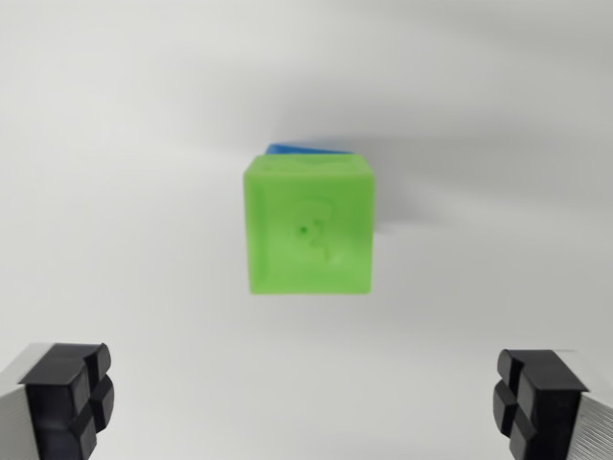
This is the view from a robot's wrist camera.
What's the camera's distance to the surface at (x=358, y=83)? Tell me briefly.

About 288 millimetres.

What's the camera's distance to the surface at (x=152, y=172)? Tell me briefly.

About 304 millimetres.

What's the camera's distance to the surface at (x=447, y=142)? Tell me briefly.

About 297 millimetres.

